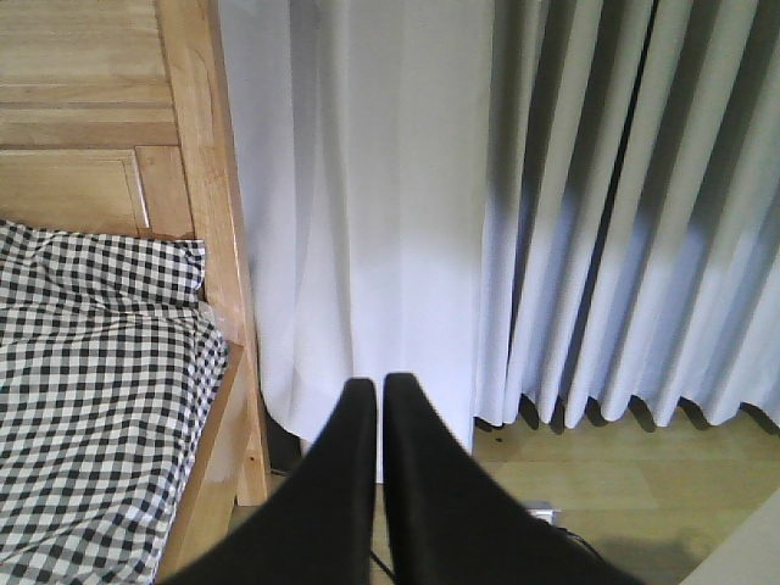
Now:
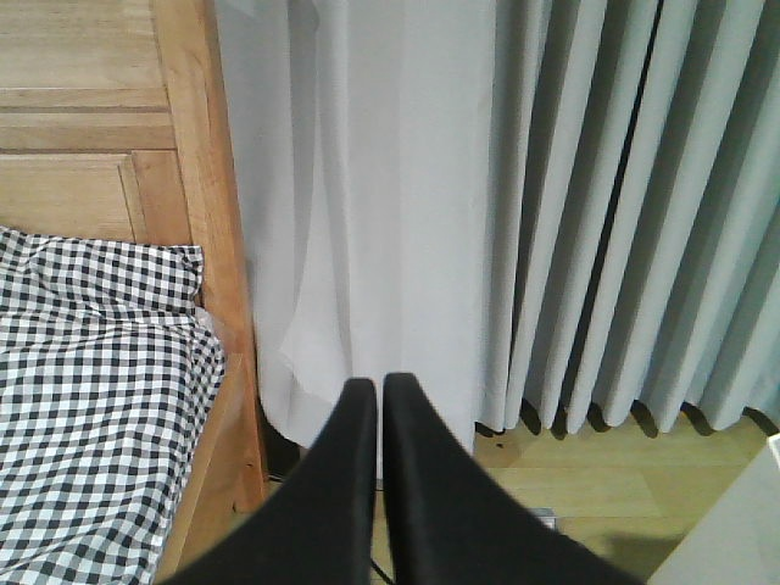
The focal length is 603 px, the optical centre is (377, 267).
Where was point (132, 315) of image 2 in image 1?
[136, 308]
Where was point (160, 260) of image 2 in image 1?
[163, 254]
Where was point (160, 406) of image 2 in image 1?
[164, 396]
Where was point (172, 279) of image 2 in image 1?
[175, 273]
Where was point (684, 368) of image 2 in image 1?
[681, 363]
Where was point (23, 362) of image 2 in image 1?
[30, 353]
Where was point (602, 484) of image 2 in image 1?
[600, 477]
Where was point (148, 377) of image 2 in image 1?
[152, 368]
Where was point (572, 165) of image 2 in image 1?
[570, 161]
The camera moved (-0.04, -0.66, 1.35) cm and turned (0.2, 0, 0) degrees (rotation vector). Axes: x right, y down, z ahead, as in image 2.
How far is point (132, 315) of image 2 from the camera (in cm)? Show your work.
In image 1: (136, 308)
Lens distortion: small
Corrected for the turn = (136, 308) rotated by (-0.2, 0, 0) degrees = (136, 310)
Parallax in y = 310 − 315 = -5 px, too small to triangulate
Depth by eye ≈ 83.3 cm
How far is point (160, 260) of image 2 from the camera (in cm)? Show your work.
In image 1: (163, 254)
Lens distortion: small
Corrected for the turn = (163, 254) rotated by (-0.2, 0, 0) degrees = (163, 256)
Parallax in y = 256 − 260 = -4 px, too small to triangulate
Depth by eye ≈ 86.5 cm
